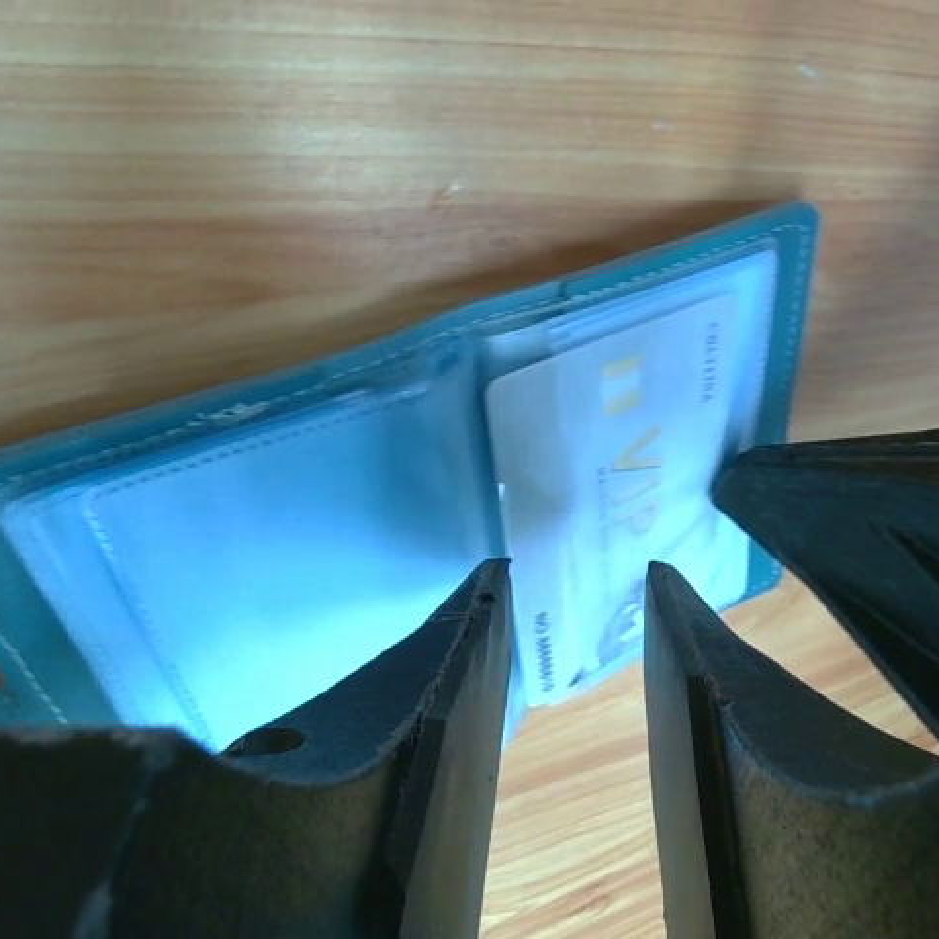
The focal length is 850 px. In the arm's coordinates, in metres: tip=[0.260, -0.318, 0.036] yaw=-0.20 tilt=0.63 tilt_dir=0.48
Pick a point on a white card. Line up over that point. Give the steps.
White card: pixel (619, 423)
Spot straight below the gripper: (526, 527)
Offset right in the image ≈ 0.019 m
Offset up in the image ≈ 0.018 m
Image right, in the arm's axes = (cos(yaw), sin(yaw)) = (cos(-0.20), sin(-0.20)) = (0.980, -0.199)
Image up, in the arm's axes = (-sin(yaw), cos(yaw)) = (0.199, 0.980)
Move = offset right × image right + offset up × image up = 0.019 × (0.980, -0.199) + 0.018 × (0.199, 0.980) = (0.022, 0.014) m
Goal = tip + move = (0.260, -0.318) + (0.022, 0.014) = (0.282, -0.304) m
Length of the move = √(0.022² + 0.014²) = 0.026 m
Already lined up (within 0.02 m)? 0.026 ≥ 0.02, so no
